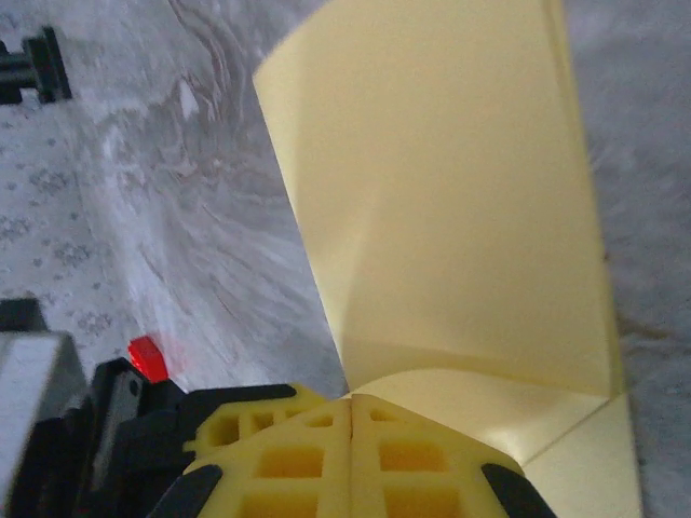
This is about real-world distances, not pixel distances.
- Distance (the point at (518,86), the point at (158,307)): 15.4 in.
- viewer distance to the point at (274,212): 6.6 in.
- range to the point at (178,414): 5.5 in.
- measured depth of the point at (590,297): 3.1 in.
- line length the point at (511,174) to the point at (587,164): 0.6 in.
